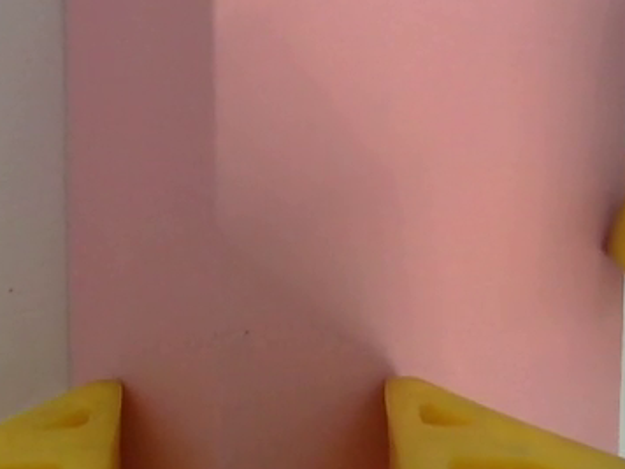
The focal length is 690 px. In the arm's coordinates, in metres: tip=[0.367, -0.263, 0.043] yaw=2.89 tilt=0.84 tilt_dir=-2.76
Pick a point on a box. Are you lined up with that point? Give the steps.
Box: pixel (343, 144)
Where the gripper would land, going straight down: (262, 417)
Offset right in the image ≈ 0.004 m
Offset up in the image ≈ 0.036 m
Image right, in the arm's axes = (cos(yaw), sin(yaw)) = (cos(2.89), sin(2.89)) = (-0.969, 0.249)
Image up, in the arm's axes = (-sin(yaw), cos(yaw)) = (-0.249, -0.969)
Move = offset right × image right + offset up × image up = 0.004 × (-0.969, 0.249) + 0.036 × (-0.249, -0.969) = (-0.013, -0.034) m
Target = tip + move = (0.367, -0.263) + (-0.013, -0.034) = (0.354, -0.297) m
Length of the move = √((-0.013)² + (-0.034)²) = 0.036 m
Lined up (within 0.02 m)? 0.036 ≥ 0.02, so no
